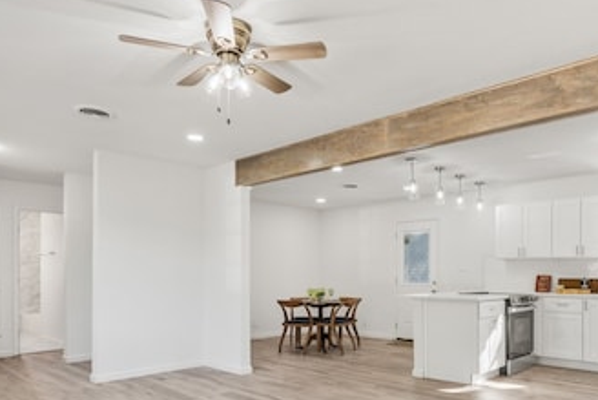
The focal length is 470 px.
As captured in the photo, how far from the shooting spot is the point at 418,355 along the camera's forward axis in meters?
5.30

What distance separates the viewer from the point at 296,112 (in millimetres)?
4181

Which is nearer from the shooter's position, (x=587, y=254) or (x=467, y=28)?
(x=467, y=28)

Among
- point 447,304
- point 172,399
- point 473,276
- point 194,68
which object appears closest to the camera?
point 194,68

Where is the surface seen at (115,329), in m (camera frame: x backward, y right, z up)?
(-5.40, -2.10, -1.54)

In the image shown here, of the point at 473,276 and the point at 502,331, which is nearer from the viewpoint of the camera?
the point at 502,331

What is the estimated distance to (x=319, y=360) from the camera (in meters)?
6.33

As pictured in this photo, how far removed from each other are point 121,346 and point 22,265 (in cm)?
500

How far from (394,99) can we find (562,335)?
4.07m

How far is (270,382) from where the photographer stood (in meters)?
4.97

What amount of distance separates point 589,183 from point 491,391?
346 cm

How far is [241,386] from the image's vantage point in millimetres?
4826

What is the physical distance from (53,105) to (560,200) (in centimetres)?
600

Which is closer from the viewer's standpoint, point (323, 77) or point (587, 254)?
point (323, 77)

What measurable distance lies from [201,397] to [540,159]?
4.66m

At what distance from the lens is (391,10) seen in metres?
2.60

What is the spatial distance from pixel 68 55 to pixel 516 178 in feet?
18.7

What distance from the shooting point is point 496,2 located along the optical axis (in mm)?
2506

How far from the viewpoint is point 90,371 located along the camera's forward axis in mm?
5780

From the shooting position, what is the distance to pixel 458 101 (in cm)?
373

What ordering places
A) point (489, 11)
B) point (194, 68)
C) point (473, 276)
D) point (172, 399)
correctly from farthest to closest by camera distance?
point (473, 276) > point (172, 399) > point (194, 68) > point (489, 11)

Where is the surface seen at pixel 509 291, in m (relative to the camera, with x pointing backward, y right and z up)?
(-6.78, 3.21, -1.41)

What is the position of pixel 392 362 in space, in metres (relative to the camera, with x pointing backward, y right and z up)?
(-6.14, 1.31, -2.27)
